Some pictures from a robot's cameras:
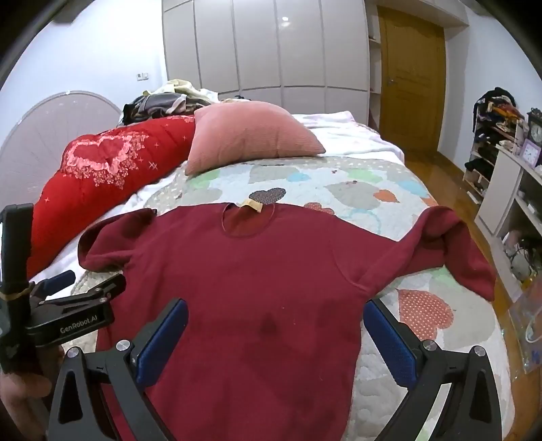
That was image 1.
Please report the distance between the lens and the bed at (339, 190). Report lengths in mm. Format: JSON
{"estimate_mm": 430}
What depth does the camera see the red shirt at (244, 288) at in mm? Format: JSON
{"estimate_mm": 258}
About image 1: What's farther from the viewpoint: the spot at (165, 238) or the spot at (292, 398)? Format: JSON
{"estimate": "spot at (165, 238)"}
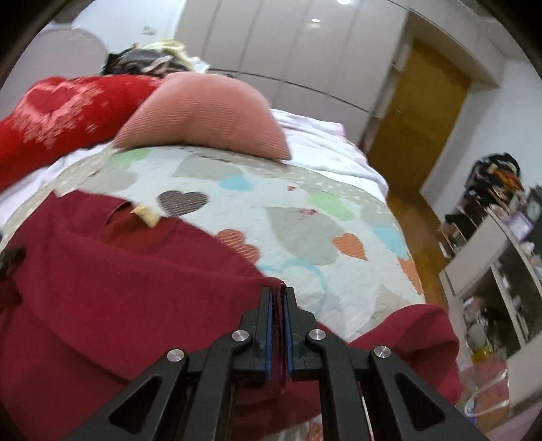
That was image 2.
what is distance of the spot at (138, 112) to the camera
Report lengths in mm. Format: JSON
{"estimate_mm": 333}
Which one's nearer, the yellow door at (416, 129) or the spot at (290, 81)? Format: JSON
{"estimate": "spot at (290, 81)"}
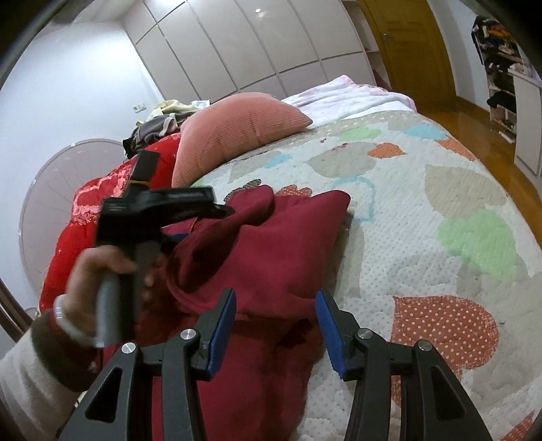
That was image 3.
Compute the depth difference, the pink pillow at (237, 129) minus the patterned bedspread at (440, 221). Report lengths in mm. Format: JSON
{"estimate_mm": 320}
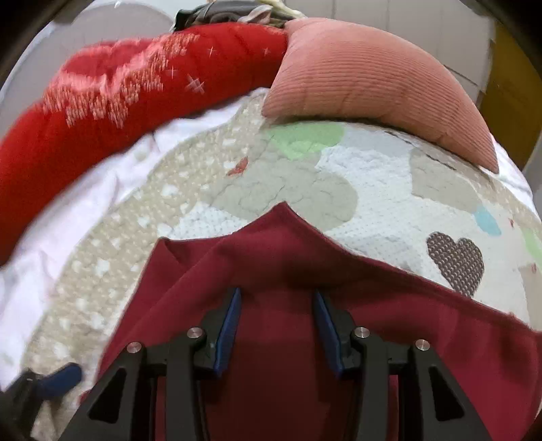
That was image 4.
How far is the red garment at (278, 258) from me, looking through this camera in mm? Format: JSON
{"estimate_mm": 119}
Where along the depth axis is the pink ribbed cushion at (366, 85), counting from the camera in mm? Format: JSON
{"estimate_mm": 179}
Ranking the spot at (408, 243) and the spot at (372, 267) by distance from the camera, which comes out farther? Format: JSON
{"estimate": "spot at (408, 243)"}
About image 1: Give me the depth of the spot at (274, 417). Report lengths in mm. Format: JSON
{"estimate_mm": 140}
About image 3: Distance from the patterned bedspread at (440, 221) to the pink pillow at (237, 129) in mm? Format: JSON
{"estimate_mm": 485}
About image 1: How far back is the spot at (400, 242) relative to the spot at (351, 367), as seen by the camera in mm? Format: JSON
{"estimate_mm": 90}
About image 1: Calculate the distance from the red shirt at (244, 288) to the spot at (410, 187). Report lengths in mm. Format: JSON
{"estimate_mm": 473}
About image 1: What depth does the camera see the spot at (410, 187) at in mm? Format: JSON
{"estimate_mm": 439}
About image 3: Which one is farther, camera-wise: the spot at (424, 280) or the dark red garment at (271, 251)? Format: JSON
{"estimate": "dark red garment at (271, 251)"}
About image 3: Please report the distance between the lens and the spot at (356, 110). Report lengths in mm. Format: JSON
{"estimate_mm": 497}
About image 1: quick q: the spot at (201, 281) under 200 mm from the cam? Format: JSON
{"estimate": false}
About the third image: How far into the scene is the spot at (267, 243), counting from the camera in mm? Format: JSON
{"estimate_mm": 190}
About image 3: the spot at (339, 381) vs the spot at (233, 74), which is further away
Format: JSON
{"estimate": "spot at (233, 74)"}
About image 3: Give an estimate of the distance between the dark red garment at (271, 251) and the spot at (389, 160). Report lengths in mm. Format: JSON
{"estimate_mm": 225}
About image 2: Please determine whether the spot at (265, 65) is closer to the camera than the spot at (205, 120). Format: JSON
{"estimate": false}
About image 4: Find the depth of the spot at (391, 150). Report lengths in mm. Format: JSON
{"estimate_mm": 204}
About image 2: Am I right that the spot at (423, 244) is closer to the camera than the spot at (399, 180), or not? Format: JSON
{"estimate": true}
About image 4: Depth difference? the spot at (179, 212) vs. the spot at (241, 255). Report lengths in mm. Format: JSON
{"estimate_mm": 47}
